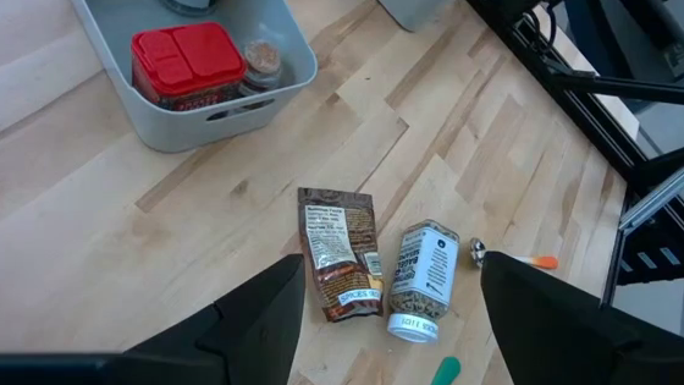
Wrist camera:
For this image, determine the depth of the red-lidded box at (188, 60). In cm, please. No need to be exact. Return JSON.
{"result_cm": 27}

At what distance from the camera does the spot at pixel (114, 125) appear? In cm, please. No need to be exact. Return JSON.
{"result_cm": 32}

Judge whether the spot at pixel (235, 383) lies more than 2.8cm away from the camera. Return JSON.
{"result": true}

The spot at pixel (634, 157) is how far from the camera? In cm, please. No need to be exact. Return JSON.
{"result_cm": 65}

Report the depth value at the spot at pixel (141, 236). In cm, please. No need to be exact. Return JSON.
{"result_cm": 30}

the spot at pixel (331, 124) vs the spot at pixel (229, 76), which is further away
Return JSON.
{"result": "spot at pixel (331, 124)"}

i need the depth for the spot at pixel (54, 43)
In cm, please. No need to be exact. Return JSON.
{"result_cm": 32}

